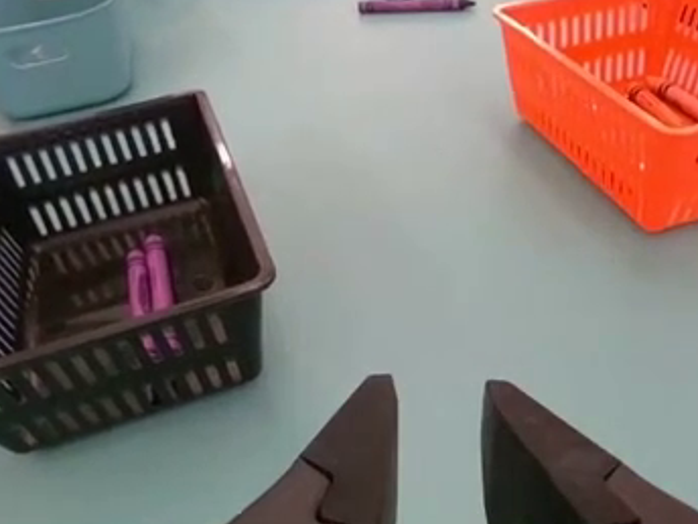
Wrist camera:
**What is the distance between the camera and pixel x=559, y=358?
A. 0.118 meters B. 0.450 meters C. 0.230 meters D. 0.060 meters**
C.

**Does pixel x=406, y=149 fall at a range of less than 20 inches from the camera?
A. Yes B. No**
A.

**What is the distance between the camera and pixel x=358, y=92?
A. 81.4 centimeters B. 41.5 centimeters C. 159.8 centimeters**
B.

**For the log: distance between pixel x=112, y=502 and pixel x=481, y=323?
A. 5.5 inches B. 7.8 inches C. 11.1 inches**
A.

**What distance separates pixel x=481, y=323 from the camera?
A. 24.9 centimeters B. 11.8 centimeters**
A.

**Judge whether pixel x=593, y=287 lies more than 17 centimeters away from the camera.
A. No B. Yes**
B.

